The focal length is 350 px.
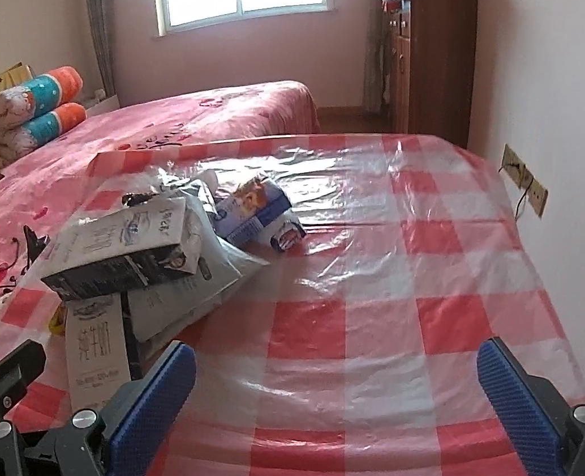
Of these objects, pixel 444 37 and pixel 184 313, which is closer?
pixel 184 313

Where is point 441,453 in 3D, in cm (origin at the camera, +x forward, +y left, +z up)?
(16.5, -8.5, -12.9)

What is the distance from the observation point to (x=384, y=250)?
12.68 inches

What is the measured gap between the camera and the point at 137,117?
4.922 feet

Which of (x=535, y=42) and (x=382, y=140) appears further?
(x=535, y=42)

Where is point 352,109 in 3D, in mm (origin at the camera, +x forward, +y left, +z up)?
(2537, -440, 996)

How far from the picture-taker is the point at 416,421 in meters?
0.186

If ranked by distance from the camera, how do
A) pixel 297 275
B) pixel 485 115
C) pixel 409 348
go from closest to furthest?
pixel 409 348 < pixel 297 275 < pixel 485 115

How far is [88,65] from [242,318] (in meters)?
3.262

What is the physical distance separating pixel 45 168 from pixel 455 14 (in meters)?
1.813

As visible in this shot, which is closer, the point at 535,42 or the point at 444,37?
the point at 535,42

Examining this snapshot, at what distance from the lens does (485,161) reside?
482 millimetres

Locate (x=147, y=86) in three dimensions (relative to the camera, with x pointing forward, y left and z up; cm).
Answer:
(265.5, 129.2, 129.7)

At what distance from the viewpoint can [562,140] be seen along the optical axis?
679 millimetres

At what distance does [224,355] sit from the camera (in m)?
0.248

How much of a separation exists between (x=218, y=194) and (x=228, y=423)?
1.006 ft

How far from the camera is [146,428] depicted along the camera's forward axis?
7.7cm

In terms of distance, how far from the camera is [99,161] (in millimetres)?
566

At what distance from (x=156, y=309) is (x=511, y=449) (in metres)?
0.263

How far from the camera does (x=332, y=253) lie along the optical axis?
1.076 feet

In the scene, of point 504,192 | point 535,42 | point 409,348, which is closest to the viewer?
point 409,348

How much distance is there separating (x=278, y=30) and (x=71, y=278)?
102.87 inches

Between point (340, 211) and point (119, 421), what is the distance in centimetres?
33.6
